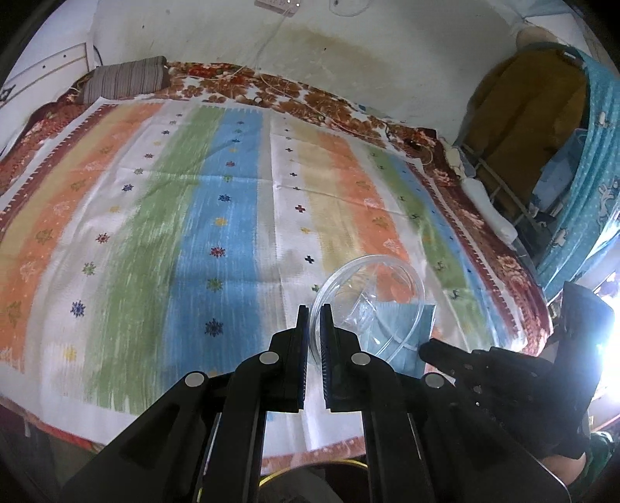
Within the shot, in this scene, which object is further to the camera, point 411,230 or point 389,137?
point 389,137

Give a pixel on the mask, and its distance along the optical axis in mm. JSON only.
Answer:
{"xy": [411, 341], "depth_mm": 178}

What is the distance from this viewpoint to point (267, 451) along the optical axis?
185 mm

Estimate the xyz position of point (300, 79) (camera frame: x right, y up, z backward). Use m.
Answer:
(-0.061, 0.810, -0.871)

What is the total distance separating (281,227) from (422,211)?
0.46 meters

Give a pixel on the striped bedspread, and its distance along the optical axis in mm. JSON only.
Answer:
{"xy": [194, 217], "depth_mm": 342}

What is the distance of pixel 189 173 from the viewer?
397 millimetres

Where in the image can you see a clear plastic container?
(372, 298)

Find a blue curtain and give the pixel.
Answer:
(593, 174)

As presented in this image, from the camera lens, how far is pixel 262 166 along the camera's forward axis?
1.594 ft

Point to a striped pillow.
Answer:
[124,77]

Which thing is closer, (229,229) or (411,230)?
(229,229)

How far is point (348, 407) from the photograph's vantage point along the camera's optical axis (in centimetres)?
6.2

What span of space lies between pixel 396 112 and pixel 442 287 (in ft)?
3.30

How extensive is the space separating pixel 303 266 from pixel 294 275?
0.081ft

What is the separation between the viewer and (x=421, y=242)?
1.770 feet

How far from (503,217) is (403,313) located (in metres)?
1.06

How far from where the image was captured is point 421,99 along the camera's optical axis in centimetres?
95.9

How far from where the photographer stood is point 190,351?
22.3 centimetres

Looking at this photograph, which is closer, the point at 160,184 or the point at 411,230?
the point at 160,184

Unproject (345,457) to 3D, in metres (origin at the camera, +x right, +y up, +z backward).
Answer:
(0.042, -0.266, -0.227)

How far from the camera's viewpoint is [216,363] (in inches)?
8.98
